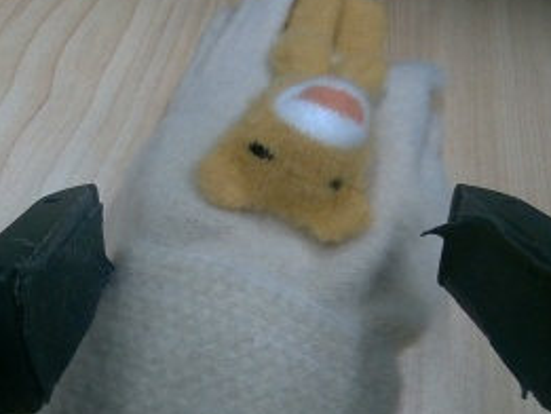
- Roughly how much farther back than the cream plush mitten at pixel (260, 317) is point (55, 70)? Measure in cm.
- 8.3 cm
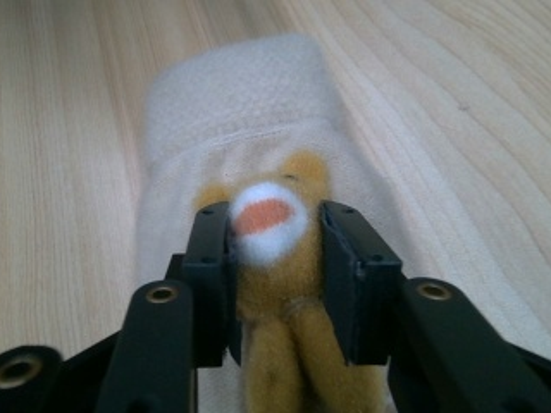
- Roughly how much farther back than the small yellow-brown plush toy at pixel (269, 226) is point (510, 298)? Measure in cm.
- 5.4 cm
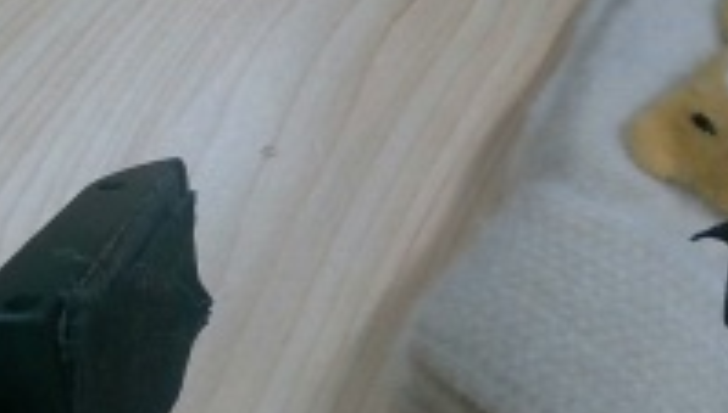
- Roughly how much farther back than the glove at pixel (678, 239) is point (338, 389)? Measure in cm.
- 2.6 cm
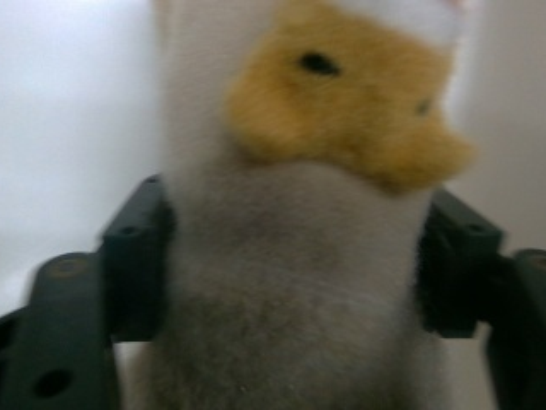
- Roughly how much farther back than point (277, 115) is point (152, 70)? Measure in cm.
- 4.5 cm
